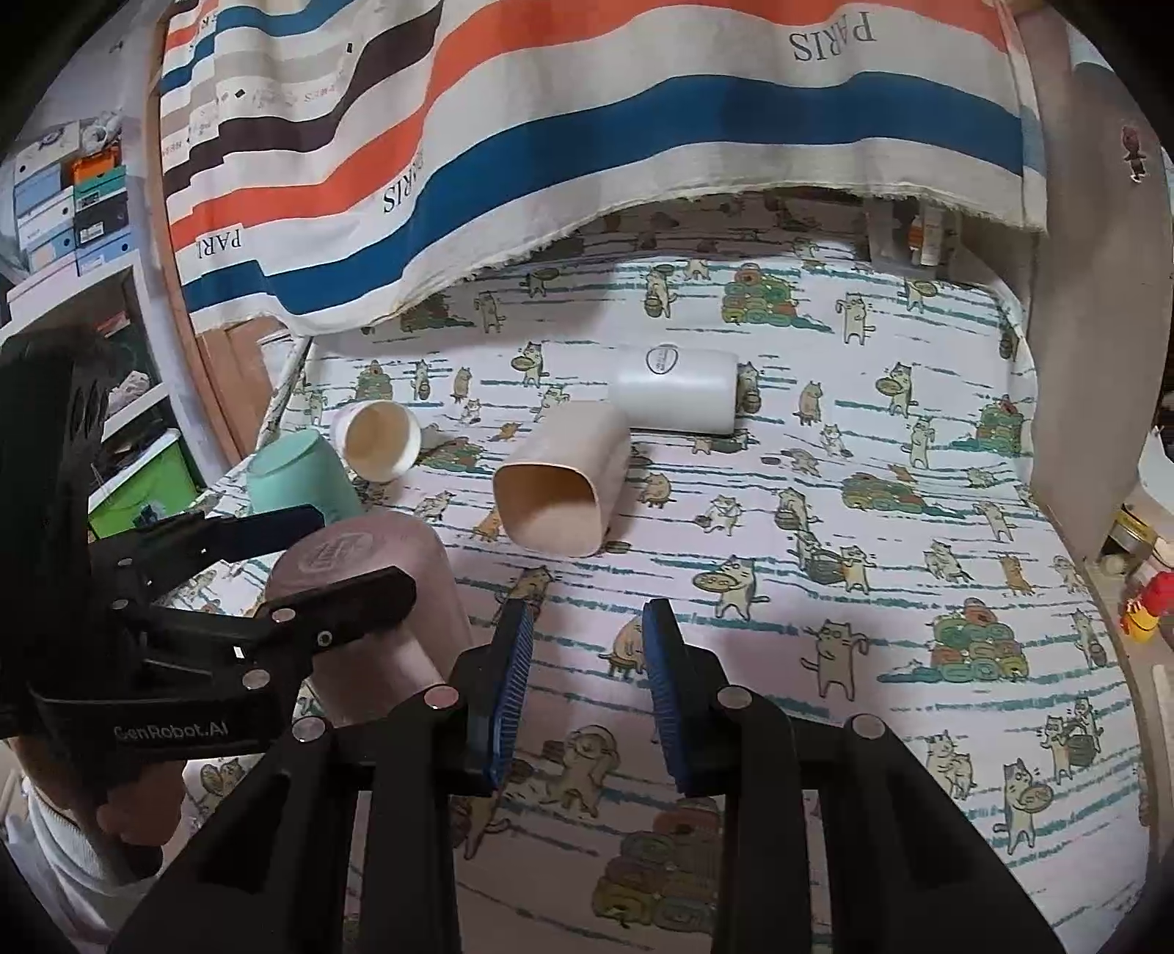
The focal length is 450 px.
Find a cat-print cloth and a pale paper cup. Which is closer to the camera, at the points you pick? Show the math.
Cat-print cloth: at (862, 551), depth ≈ 25.8 cm
Pale paper cup: at (556, 492), depth ≈ 32.8 cm
Comparison: 25.8 < 32.8
Closer: cat-print cloth
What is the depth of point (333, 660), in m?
0.133
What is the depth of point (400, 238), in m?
0.407
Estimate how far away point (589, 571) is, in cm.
27.8
